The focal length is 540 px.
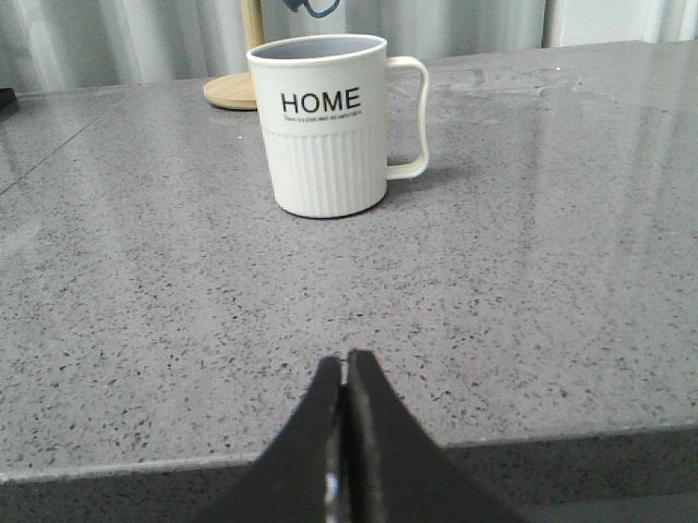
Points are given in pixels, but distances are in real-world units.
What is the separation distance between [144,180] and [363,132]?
194mm

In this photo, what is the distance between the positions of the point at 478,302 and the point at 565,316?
0.037 meters

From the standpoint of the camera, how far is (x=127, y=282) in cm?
28.7

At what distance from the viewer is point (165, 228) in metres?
0.340

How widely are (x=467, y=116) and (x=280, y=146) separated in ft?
0.812

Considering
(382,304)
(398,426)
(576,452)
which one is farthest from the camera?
(382,304)

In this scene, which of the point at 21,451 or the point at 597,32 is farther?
the point at 597,32

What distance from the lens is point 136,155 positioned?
0.467 metres

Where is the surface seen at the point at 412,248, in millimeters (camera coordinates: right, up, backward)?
(37, 0, -296)

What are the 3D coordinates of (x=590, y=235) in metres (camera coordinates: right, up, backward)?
(0.133, 0.007, -0.294)

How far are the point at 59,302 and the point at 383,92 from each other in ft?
0.688

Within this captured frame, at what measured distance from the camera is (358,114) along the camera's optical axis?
305 mm

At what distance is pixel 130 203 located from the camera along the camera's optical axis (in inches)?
14.87

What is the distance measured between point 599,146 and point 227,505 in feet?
1.363

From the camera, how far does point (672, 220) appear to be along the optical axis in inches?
11.91

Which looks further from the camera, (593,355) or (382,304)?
(382,304)

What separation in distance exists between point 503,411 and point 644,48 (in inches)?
26.69

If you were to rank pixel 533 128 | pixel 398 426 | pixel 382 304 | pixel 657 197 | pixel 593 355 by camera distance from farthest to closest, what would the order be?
pixel 533 128 → pixel 657 197 → pixel 382 304 → pixel 593 355 → pixel 398 426

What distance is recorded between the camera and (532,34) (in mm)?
750

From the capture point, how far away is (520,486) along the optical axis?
0.618 feet

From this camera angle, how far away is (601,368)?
20.7 centimetres

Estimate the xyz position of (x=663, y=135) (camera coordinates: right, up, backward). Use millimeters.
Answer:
(246, 88, -420)

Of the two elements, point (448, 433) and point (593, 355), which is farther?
point (593, 355)
